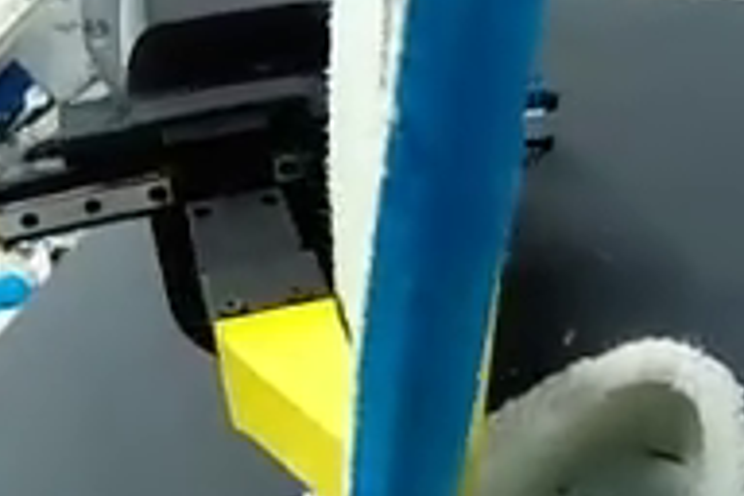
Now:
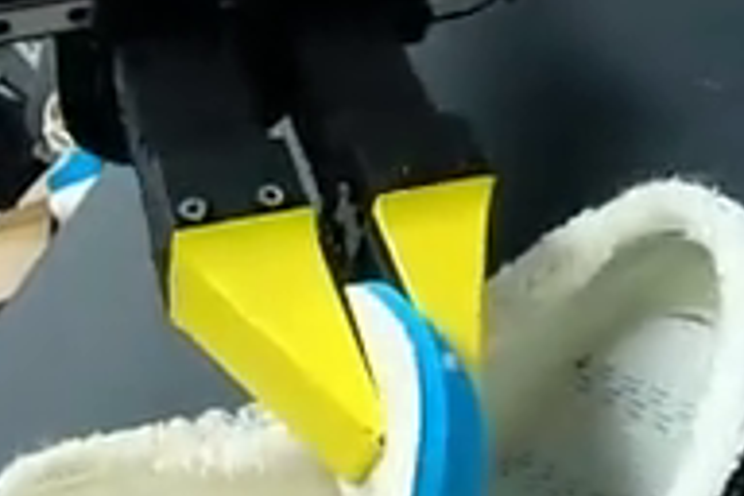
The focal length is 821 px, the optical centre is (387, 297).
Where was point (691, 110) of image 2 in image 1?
[590, 269]
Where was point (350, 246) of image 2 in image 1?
moved
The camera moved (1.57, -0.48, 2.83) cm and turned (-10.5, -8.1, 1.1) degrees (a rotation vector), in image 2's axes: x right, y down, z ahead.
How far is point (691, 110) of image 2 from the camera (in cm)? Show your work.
Match in image 1: (590, 269)
Lens distortion: too large to triangulate
Depth by eye ≈ 20.2 cm
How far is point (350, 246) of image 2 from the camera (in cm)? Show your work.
Match in image 1: it moved, so can't triangulate
Depth by eye ≈ 13.3 cm
